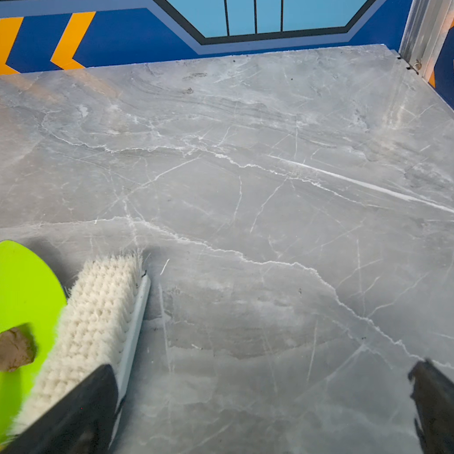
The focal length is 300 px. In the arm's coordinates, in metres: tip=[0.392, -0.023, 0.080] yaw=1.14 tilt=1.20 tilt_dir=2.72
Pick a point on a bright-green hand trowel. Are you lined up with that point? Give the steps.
Bright-green hand trowel: pixel (10, 293)
Where the gripper would land if lowered vertically: (269, 421)
Error right in the image ≈ -0.158 m
Error up in the image ≈ 0.058 m
Image right, in the arm's axes = (cos(yaw), sin(yaw)) = (cos(1.14), sin(1.14)) = (0.418, 0.909)
Image up, in the arm's axes = (-sin(yaw), cos(yaw)) = (-0.909, 0.418)
Move = error right * image right + error up * image up = -0.158 * (0.418, 0.909) + 0.058 * (-0.909, 0.418) = (-0.119, -0.119) m
Goal = tip + move = (0.392, -0.023) + (-0.119, -0.119) = (0.273, -0.142) m
Distance to move = sqrt((-0.119)^2 + (-0.119)^2) = 0.168 m
Lined up (within 0.02 m)? 0.168 >= 0.02, so no
